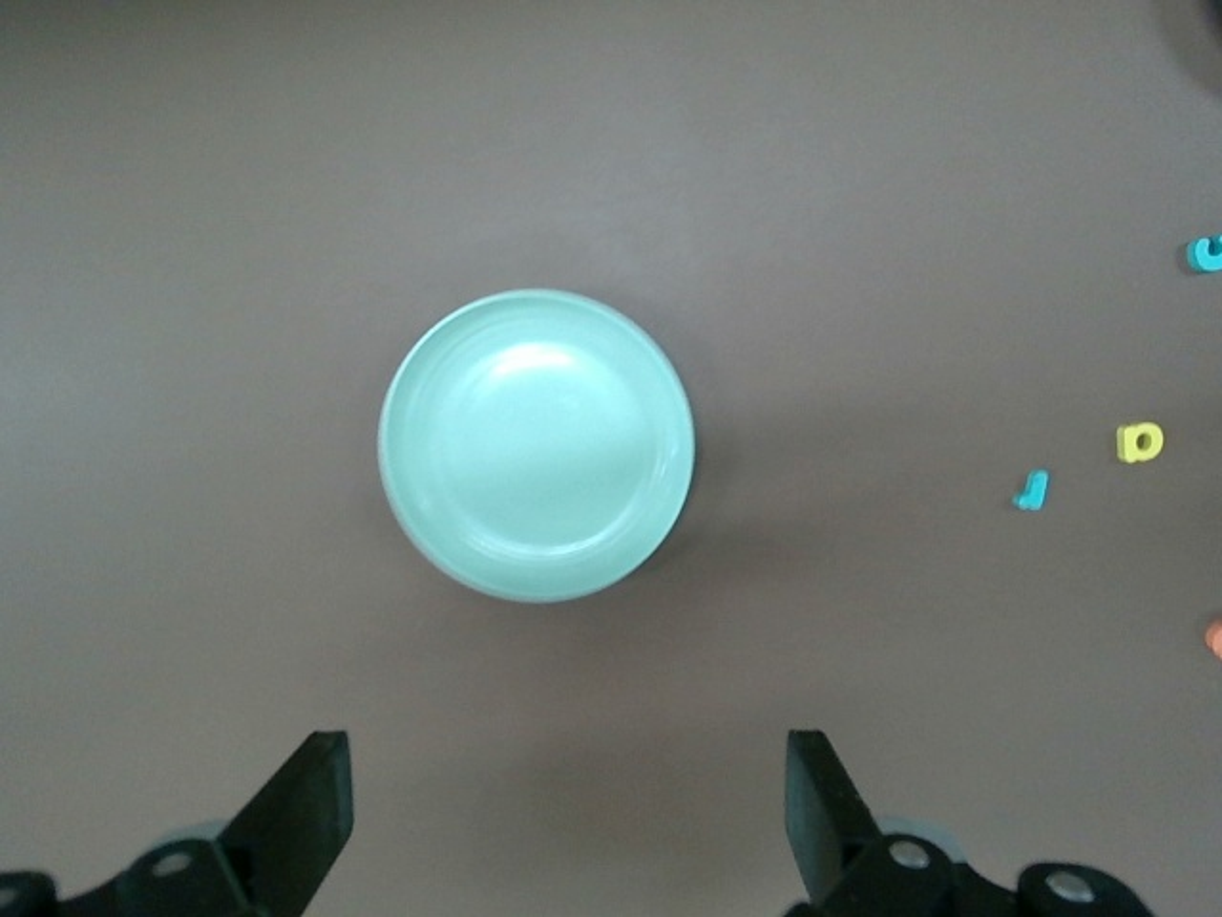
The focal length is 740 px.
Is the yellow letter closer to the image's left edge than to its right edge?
no
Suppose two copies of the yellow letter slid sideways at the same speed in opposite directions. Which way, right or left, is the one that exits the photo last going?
left
